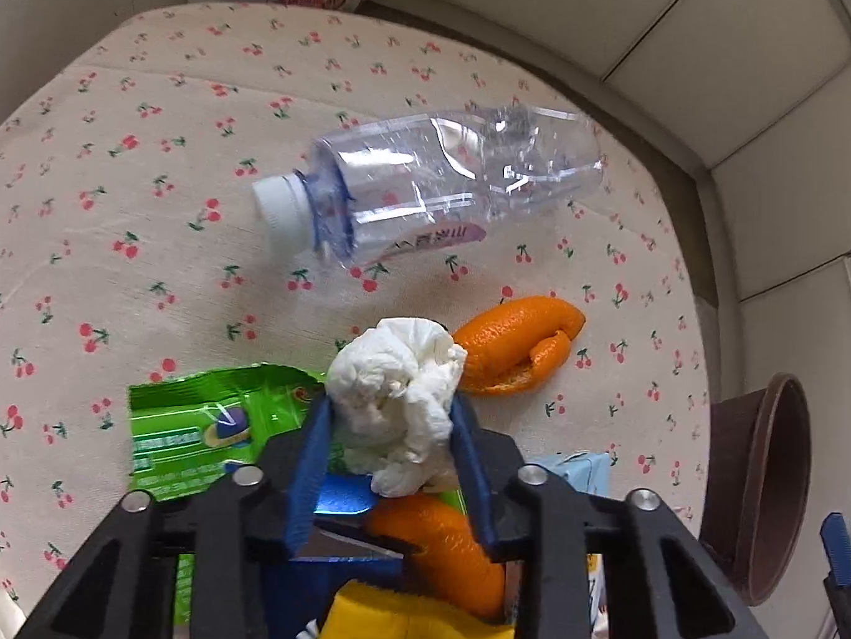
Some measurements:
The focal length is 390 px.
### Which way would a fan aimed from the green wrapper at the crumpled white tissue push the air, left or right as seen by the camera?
right

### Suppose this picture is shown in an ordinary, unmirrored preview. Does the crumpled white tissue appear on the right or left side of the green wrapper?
right

